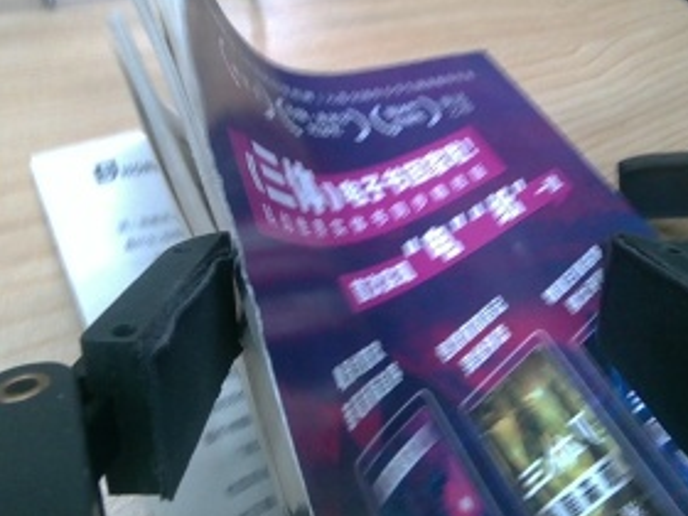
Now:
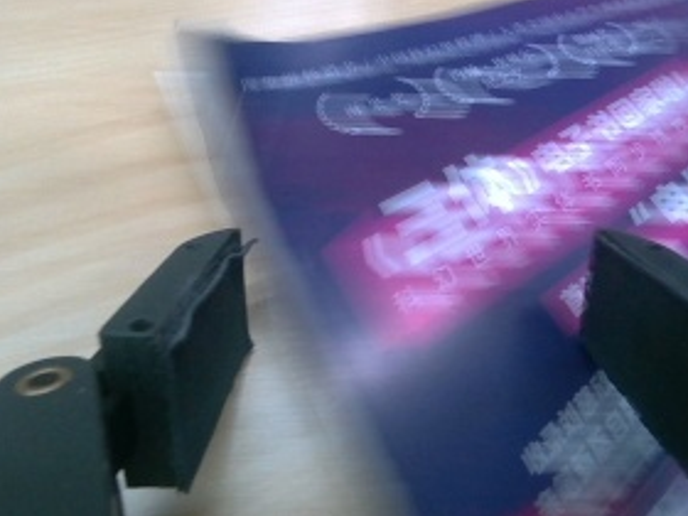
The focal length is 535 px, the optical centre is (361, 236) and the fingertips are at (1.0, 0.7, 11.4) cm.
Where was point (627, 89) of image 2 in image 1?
[424, 151]
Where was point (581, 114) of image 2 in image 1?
[381, 166]
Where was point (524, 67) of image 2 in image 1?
[343, 126]
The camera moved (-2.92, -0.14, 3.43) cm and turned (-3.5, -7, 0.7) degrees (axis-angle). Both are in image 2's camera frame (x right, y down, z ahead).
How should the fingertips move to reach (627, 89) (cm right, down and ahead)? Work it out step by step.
In image 1: (424, 151)
Lens distortion: small
With the camera's turn undone = (424, 151) rotated by (3.5, 7, -0.7) degrees = (491, 114)
Shift in x = 491 - 627 = -136 px
Pixels from centre = 491 - 361 = 130 px
Depth = (focal length * move right - pixels from centre * move ahead) / shift = (535 * (-2.92) - 130 * 3.43) / (-136) = (-1562.2 - 445.9) / (-136) = -2008.1 / (-136) = 14.8 cm
Right of the camera = (x - centre x) * depth / focal length = (627 - 361) * 14.8 / 535 = 7.4 cm
Down from the camera = (y - centre y) * depth / focal length = (89 - 236) * 14.8 / 535 = -4.1 cm
Offset = (right, down, depth) - fingertips = (7.4, -4.1, 14.8) - (1.0, 0.7, 11.4) = (6.4, -4.8, 3.4) cm
Between the fingers? no
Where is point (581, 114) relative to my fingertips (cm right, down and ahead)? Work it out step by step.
In image 1: (381, 166)
Lens distortion: small
With the camera's turn undone = (381, 166) rotated by (3.5, 7, -0.7) degrees = (447, 131)
Shift in x = 447 - 581 = -134 px
Pixels from centre = 447 - 361 = 86 px
Depth = (focal length * move right - pixels from centre * move ahead) / shift = (535 * (-2.92) - 86 * 3.43) / (-134) = (-1562.2 - 294.98) / (-134) = -1857.18 / (-134) = 13.9 cm
Right of the camera = (x - centre x) * depth / focal length = (581 - 361) * 13.9 / 535 = 5.7 cm
Down from the camera = (y - centre y) * depth / focal length = (114 - 236) * 13.9 / 535 = -3.2 cm
Offset = (right, down, depth) - fingertips = (5.7, -3.2, 13.9) - (1.0, 0.7, 11.4) = (4.7, -3.9, 2.5) cm
Between the fingers? no
